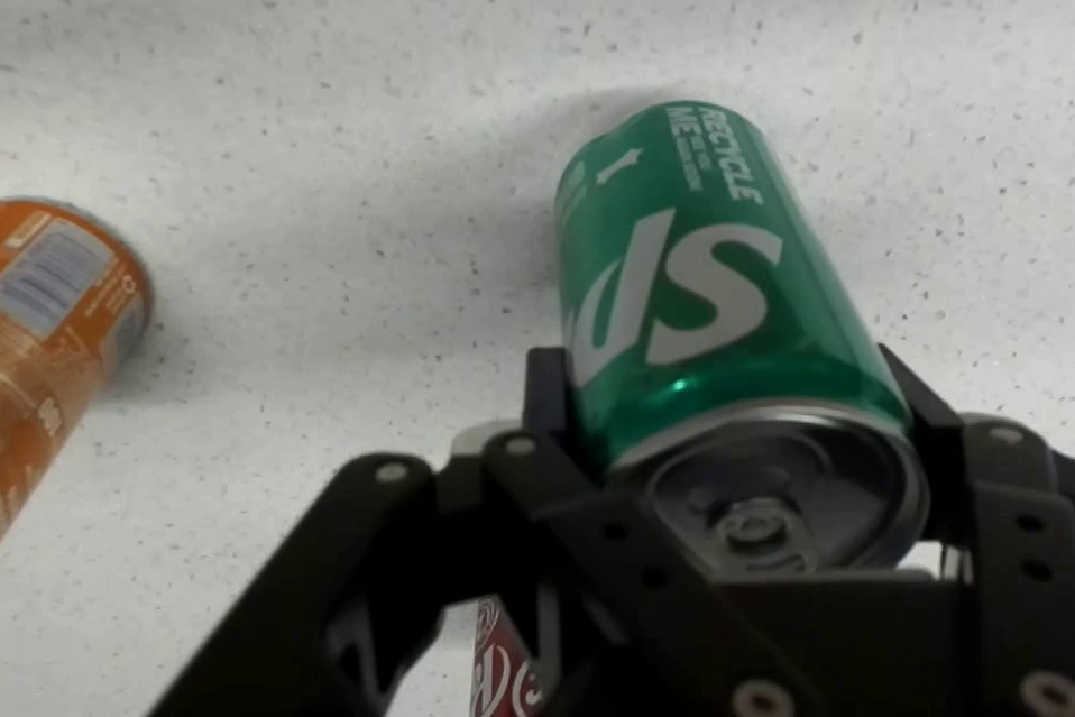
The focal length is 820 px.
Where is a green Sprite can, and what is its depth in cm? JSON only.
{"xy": [743, 412], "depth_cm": 12.3}
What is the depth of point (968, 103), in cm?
22.1
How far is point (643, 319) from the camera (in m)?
0.140
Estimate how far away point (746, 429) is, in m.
0.124
